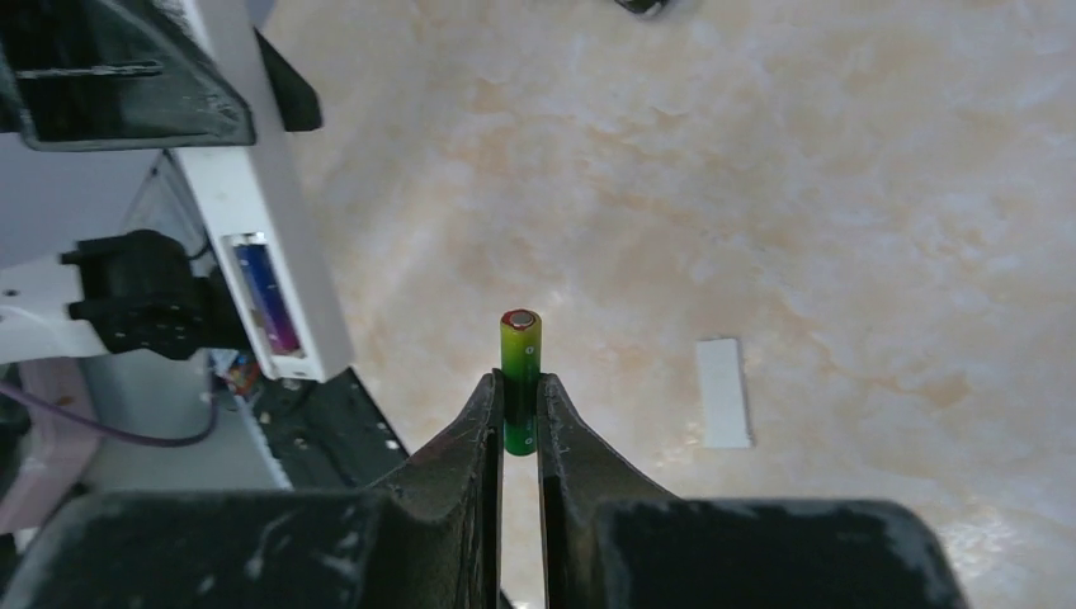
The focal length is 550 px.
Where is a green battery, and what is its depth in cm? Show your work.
Location: (520, 362)
Endpoints: (520, 308), (520, 456)
Size in pixels = 456 - 308 = 148 px
Real size ≈ 3.9 cm
Distance = focal length · real size / size in pixels = 550 · 3.9 / 148 = 14.5 cm
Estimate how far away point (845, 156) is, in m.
0.296
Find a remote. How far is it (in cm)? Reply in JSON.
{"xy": [273, 216], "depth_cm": 18.9}
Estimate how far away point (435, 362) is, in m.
0.421
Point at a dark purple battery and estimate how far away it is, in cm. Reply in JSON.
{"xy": [270, 300], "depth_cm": 20.6}
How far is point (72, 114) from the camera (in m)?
0.184
